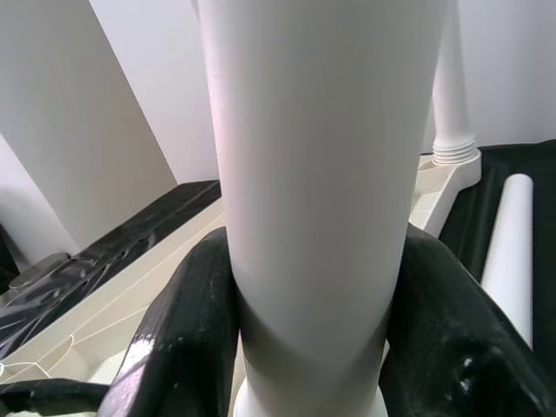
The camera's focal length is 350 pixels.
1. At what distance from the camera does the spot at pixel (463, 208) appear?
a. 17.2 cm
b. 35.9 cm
b
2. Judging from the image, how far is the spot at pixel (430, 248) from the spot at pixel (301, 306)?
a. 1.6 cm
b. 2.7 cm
b
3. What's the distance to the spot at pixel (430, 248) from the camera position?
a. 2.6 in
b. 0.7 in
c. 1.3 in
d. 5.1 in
a
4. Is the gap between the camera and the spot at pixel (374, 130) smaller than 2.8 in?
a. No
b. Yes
b
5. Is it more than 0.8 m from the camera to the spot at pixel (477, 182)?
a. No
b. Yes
a
